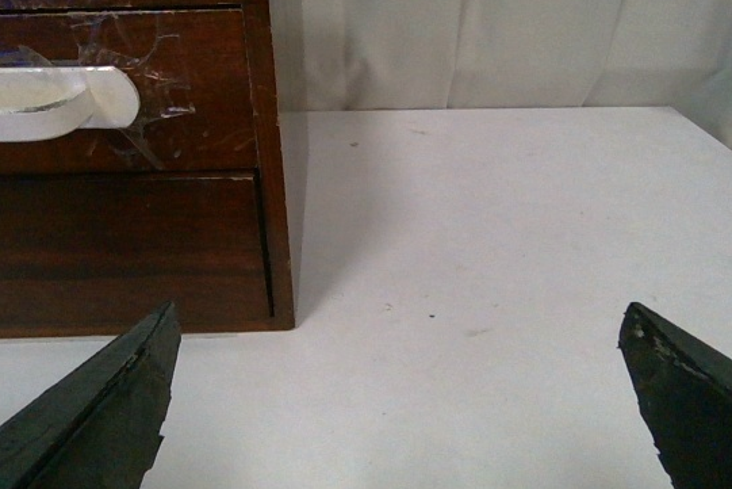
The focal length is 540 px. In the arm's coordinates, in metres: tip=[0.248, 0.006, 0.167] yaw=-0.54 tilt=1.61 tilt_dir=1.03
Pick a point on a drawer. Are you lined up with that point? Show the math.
Drawer: at (203, 67)
Spot straight below the gripper: below the image
Offset right in the image: about -0.074 m
Offset up in the image: about 0.170 m
Image right, in the arm's axes = (cos(yaw), sin(yaw)) = (cos(-0.54), sin(-0.54)) = (0.858, -0.514)
Image up, in the arm's axes = (-sin(yaw), cos(yaw)) = (0.514, 0.858)
Move = offset right * image right + offset up * image up = -0.074 * (0.858, -0.514) + 0.170 * (0.514, 0.858) = (0.024, 0.184) m
New position = tip + move = (0.248, 0.006) + (0.024, 0.184) = (0.272, 0.190) m
Distance to move = sqrt(0.024^2 + 0.184^2) = 0.186 m
Lined up (within 0.02 m)? 0.186 >= 0.02, so no
